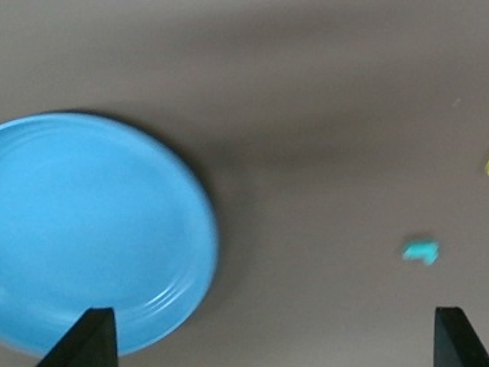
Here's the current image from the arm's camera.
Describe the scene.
A blue round dish lies on a plain grey-brown surface, with a small teal object off to the right. A bit of something yellow shows at the right edge. Two dark gripper fingers reach in from the bottom of the photo.

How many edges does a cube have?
A cube has 12 edges.

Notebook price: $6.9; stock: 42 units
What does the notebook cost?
The notebook costs $6.9.

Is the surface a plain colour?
Yes, the surface is a plain grey-brown.

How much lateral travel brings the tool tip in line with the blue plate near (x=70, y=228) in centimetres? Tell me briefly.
Maybe 16.9 cm to the left.

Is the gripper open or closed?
It's open.

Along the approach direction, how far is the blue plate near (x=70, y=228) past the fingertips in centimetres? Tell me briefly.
23.2 cm.

